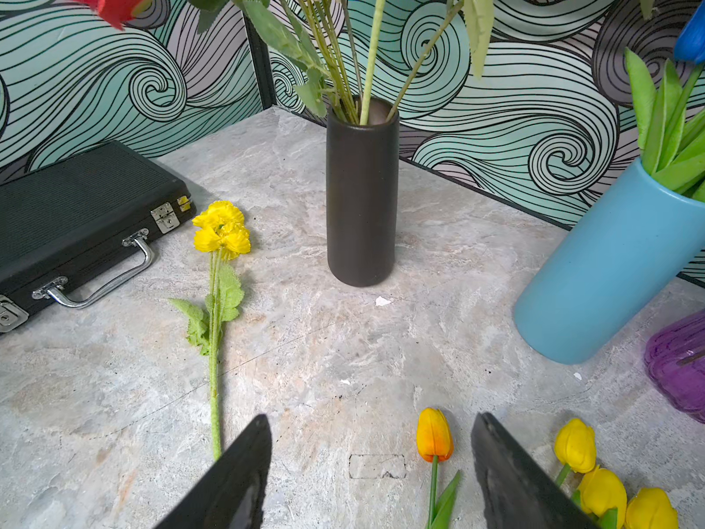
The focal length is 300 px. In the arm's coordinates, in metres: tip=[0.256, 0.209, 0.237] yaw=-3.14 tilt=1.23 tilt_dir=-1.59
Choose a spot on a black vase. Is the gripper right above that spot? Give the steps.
Black vase: pixel (361, 206)
Going straight down, the gripper lands at: (350, 518)
Offset right in the picture ≈ -0.003 m
Offset up in the picture ≈ 0.245 m
Picture right, in the arm's axes = (cos(yaw), sin(yaw)) = (cos(-3.14), sin(-3.14)) = (-1.000, -0.002)
Picture up, in the arm's axes = (-sin(yaw), cos(yaw)) = (0.002, -1.000)
Move = offset right × picture right + offset up × picture up = -0.003 × (-1.000, -0.002) + 0.245 × (0.002, -1.000) = (0.003, -0.245) m
Target = tip + move = (0.256, 0.209) + (0.003, -0.245) = (0.259, -0.036) m
Length of the move = √(0.003² + (-0.245)²) = 0.245 m
Lined up (within 0.02 m)? 0.245 ≥ 0.02, so no
